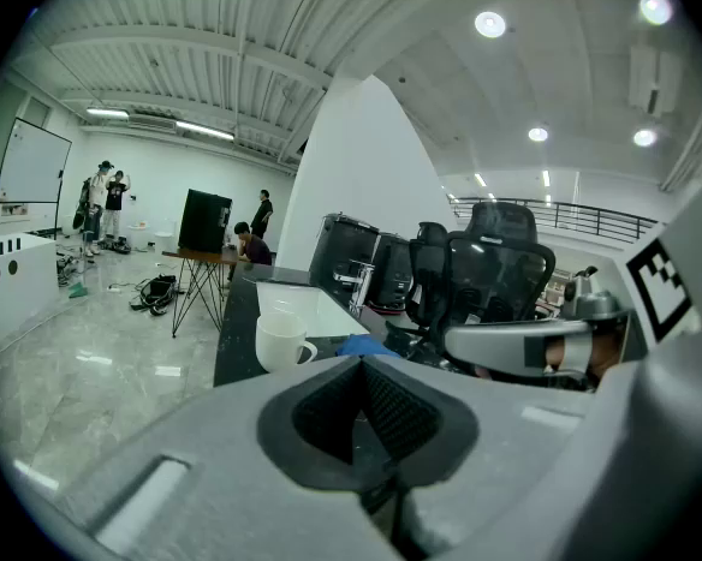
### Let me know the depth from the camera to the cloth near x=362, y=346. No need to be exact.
approx. 0.38 m

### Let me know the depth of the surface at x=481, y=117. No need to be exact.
approx. 2.12 m

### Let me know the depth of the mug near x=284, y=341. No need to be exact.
approx. 0.25 m

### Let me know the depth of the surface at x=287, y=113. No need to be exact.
approx. 2.22 m

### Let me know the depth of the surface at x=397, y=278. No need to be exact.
approx. 2.31 m

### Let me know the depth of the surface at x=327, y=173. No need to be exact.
approx. 1.51 m

